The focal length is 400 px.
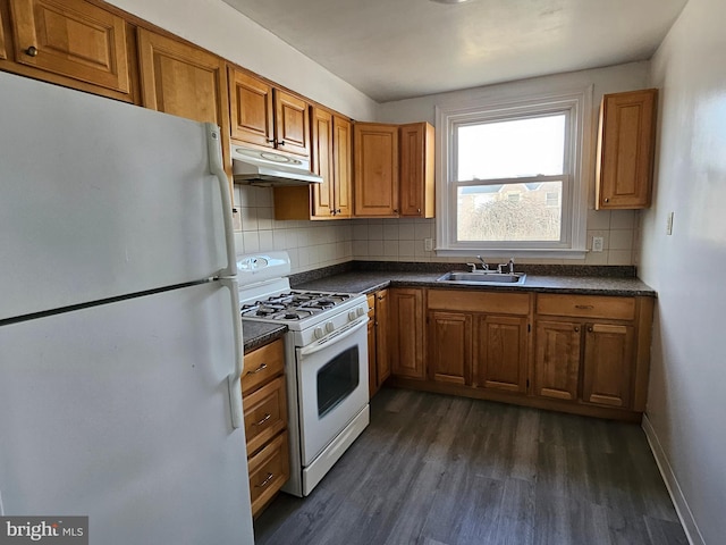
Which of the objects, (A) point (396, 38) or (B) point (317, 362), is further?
(A) point (396, 38)

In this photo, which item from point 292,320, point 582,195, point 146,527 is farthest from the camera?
point 582,195

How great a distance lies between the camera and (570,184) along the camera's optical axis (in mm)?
3100

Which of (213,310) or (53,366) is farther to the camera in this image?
(213,310)

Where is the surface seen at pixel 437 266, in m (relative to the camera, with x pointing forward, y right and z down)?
(3.54, 0.66, -0.06)

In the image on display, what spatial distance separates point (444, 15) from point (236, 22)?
1.08 meters

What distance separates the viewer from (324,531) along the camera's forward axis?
5.82ft

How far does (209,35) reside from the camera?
189cm

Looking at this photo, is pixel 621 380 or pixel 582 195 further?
pixel 582 195

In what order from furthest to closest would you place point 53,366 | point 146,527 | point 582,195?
1. point 582,195
2. point 146,527
3. point 53,366

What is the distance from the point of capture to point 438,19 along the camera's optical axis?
2.14 metres

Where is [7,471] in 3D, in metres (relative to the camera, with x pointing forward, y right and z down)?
(0.80, -0.71, 0.40)

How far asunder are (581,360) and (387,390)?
1.43 meters

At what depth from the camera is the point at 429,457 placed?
2.30 m

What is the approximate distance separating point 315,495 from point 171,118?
1.81 m

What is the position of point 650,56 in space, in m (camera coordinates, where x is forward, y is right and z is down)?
(2.69, 1.94, -1.46)

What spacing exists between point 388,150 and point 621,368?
226 centimetres

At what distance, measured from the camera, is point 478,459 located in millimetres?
2270

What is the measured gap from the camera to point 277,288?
8.56 ft

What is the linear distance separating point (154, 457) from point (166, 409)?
126 millimetres

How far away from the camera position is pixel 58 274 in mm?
864

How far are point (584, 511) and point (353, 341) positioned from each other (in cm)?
139

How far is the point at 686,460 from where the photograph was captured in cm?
177
